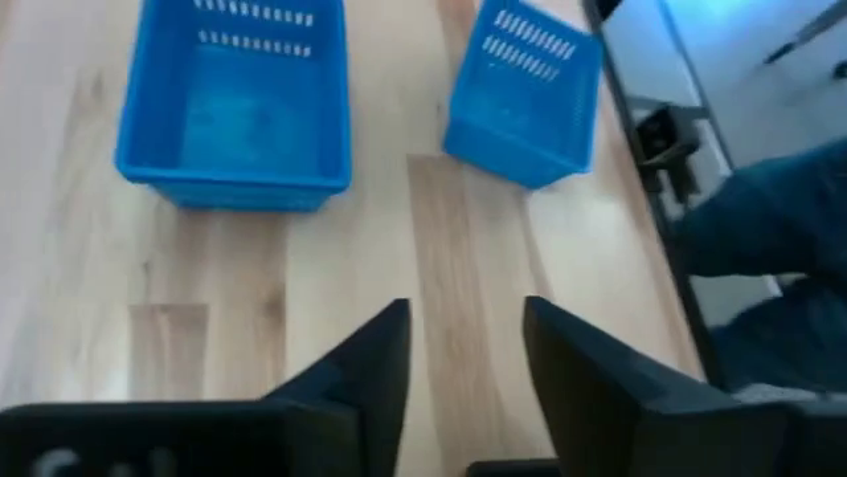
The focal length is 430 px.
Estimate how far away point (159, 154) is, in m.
0.243
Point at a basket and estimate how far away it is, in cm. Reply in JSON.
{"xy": [233, 138], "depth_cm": 29.2}
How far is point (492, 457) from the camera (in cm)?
27.0
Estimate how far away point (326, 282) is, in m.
0.278
